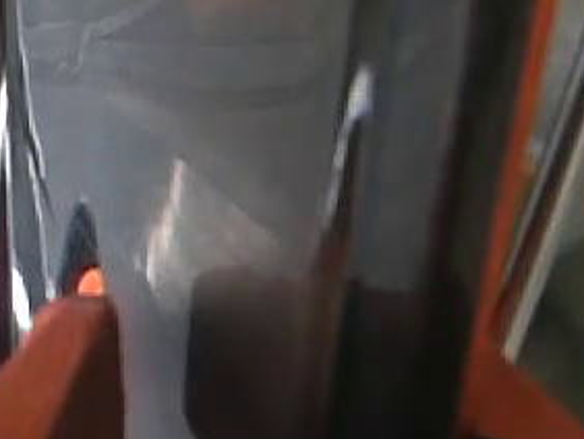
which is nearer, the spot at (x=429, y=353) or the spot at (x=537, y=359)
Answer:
The spot at (x=429, y=353).
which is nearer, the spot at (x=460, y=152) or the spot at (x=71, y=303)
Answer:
The spot at (x=460, y=152).
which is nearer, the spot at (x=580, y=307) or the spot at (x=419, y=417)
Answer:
The spot at (x=419, y=417).
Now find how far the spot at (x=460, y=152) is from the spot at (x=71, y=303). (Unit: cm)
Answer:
4.9 cm.
